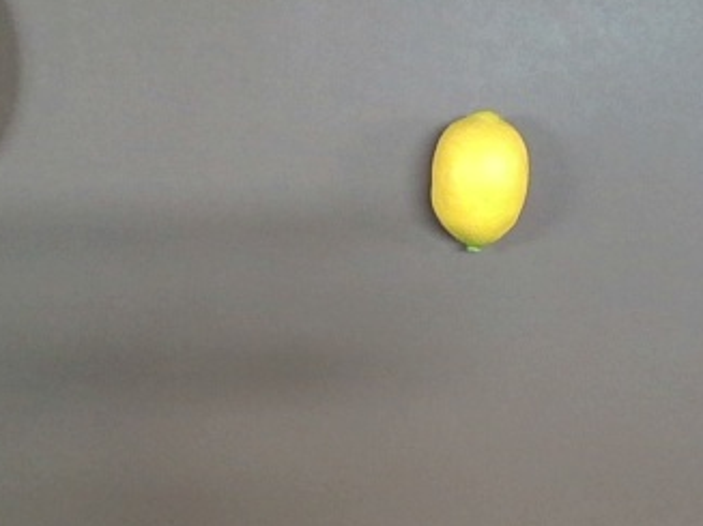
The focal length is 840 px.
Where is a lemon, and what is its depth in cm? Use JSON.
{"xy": [480, 164], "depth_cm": 51.7}
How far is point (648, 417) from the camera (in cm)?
61.2
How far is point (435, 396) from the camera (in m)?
0.613
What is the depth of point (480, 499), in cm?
63.0
